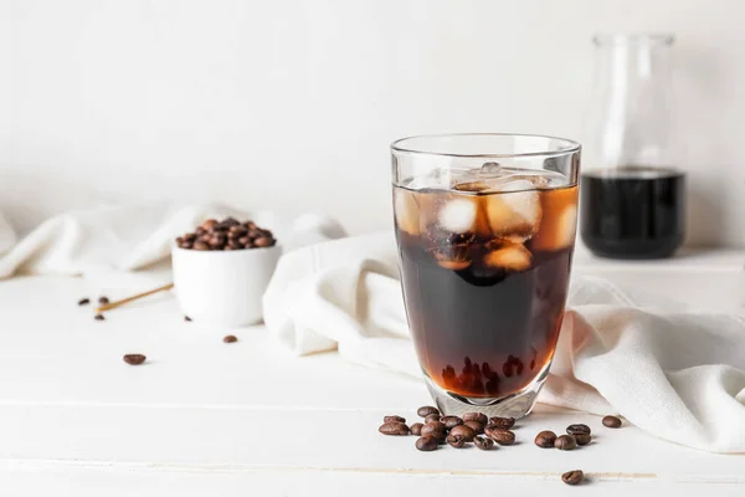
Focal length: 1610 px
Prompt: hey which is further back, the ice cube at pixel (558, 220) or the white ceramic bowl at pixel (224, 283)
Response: the white ceramic bowl

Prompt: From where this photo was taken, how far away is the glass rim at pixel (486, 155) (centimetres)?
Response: about 70.0 centimetres

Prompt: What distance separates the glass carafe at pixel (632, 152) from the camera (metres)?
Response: about 1.094 metres

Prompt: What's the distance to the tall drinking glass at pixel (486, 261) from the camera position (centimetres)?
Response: about 70.7 centimetres

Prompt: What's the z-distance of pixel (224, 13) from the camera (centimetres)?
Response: about 113.4 centimetres

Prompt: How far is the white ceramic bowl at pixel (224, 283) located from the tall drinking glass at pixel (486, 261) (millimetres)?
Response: about 241 millimetres

